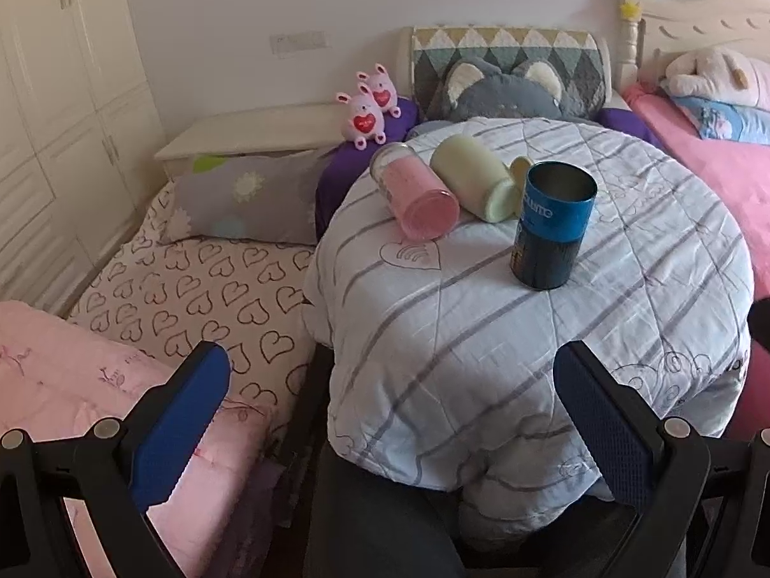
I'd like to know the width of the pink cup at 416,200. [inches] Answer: 2.5
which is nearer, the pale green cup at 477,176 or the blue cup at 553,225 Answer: blue cup
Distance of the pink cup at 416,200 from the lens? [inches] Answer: 16.0
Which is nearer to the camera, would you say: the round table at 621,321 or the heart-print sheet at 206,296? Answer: round table
